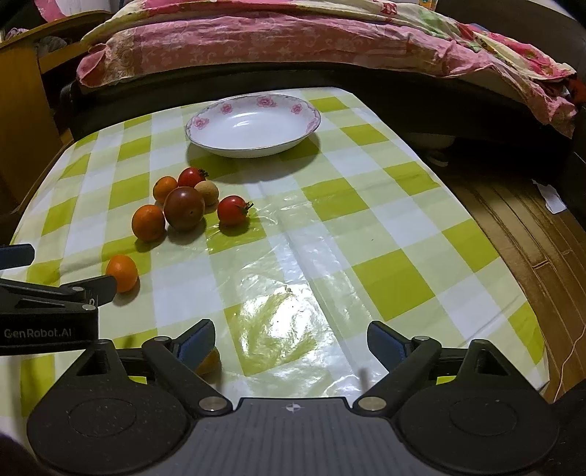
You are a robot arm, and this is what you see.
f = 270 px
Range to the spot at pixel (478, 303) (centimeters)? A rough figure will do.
roughly 20 centimeters
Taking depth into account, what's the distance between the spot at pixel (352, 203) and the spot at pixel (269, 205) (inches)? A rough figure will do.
roughly 3 inches
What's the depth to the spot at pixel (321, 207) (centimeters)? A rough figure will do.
roughly 27 centimeters
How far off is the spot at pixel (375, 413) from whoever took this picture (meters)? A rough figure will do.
roughly 0.05 meters
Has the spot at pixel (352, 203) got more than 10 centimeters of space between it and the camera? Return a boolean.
true
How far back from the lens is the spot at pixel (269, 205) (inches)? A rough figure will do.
roughly 11 inches
